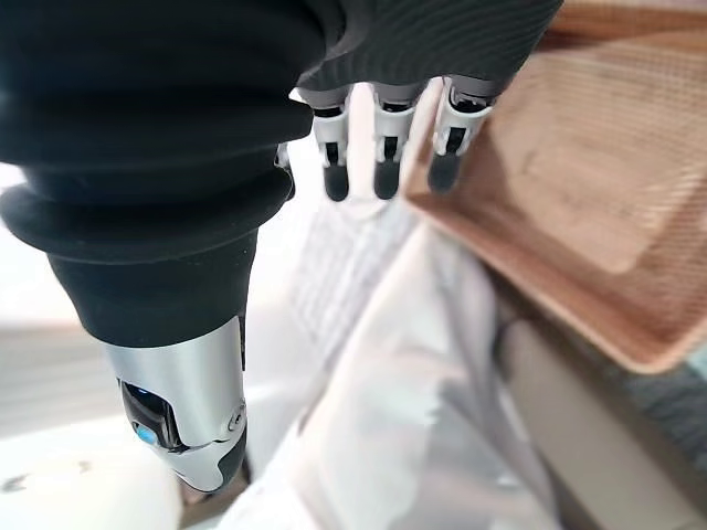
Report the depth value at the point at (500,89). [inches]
4.7 inches

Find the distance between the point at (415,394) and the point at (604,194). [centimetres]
34.2 centimetres

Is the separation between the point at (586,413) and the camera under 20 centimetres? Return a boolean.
false

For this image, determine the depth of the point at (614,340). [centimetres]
34.8 centimetres

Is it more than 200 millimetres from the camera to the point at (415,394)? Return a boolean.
true

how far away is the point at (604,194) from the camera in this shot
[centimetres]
43.9 centimetres

